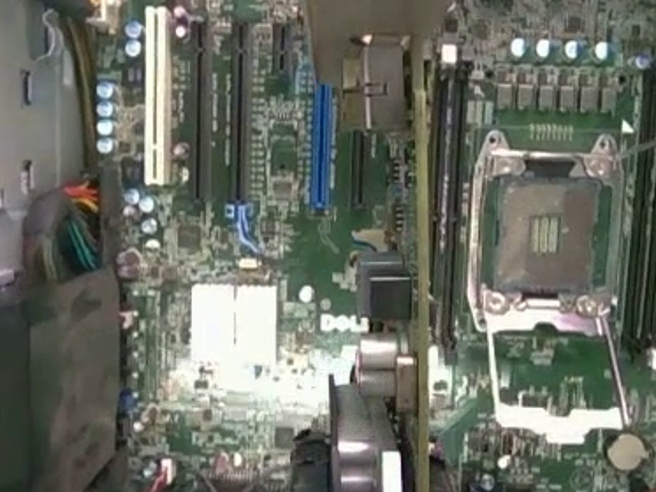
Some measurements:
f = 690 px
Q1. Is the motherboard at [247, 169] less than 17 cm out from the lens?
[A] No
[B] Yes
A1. A

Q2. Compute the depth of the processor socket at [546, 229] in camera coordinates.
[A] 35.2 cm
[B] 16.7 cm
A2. A

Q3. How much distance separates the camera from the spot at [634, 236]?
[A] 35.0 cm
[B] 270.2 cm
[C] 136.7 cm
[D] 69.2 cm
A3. A

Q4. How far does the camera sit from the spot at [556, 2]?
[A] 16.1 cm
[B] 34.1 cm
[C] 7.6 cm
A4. B

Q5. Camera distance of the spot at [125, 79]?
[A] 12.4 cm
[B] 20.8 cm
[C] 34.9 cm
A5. C

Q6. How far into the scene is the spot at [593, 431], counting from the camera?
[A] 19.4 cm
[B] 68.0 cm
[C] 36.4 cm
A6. C

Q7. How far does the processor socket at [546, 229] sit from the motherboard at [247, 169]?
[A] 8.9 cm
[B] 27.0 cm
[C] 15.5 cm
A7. C

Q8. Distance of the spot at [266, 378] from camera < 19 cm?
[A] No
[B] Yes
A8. A

